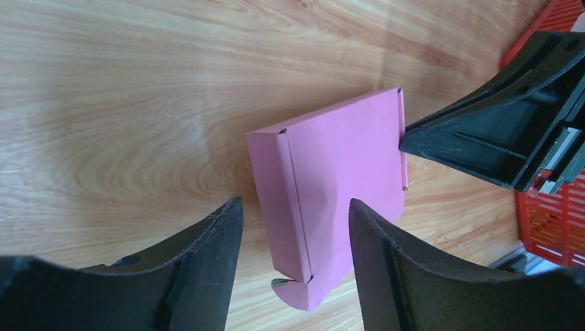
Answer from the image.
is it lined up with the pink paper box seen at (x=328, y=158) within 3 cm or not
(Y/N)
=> Y.
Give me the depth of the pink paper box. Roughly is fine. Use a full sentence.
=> The pink paper box has a depth from the camera of 16 cm.
